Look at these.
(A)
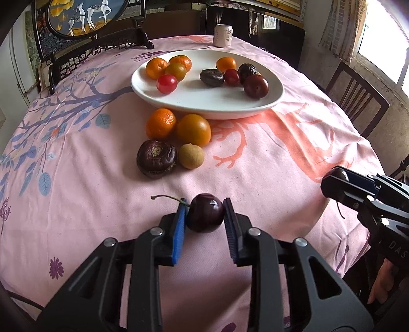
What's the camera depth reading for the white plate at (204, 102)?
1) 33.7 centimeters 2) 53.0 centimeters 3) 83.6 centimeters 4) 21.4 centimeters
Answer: 4) 21.4 centimeters
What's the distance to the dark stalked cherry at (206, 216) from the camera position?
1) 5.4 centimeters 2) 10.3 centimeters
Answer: 2) 10.3 centimeters
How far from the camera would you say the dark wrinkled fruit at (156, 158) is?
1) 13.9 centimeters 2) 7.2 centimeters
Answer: 1) 13.9 centimeters
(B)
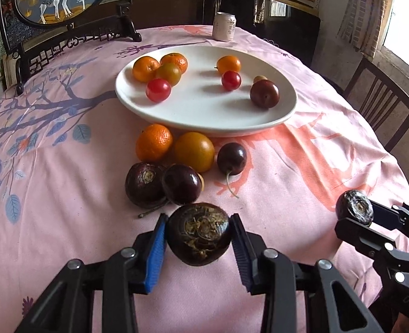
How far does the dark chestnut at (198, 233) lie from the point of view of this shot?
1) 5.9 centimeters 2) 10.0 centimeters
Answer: 2) 10.0 centimeters
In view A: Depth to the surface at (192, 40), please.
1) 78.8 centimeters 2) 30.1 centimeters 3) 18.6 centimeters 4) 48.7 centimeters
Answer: 4) 48.7 centimeters
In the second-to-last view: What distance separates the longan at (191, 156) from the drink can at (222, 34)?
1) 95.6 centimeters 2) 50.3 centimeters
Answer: 2) 50.3 centimeters
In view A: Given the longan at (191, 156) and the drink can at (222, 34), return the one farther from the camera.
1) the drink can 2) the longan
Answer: 1) the drink can
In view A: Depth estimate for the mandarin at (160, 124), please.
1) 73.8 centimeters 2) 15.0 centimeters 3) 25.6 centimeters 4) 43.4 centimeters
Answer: 2) 15.0 centimeters
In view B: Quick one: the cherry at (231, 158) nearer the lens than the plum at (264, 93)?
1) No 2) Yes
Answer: 2) Yes
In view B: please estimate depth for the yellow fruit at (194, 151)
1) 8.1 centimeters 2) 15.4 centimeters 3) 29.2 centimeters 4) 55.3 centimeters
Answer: 2) 15.4 centimeters
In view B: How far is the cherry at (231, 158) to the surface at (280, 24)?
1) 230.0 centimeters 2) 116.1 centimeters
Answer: 1) 230.0 centimeters
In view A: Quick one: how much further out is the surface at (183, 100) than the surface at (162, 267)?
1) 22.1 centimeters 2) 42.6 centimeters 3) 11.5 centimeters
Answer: 3) 11.5 centimeters
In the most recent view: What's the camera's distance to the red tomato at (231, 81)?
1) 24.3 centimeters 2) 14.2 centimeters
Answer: 1) 24.3 centimeters
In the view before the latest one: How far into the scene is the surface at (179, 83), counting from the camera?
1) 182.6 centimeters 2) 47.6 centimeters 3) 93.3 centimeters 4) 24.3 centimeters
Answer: 4) 24.3 centimeters
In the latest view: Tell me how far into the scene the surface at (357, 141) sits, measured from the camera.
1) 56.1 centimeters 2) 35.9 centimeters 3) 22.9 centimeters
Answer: 3) 22.9 centimeters
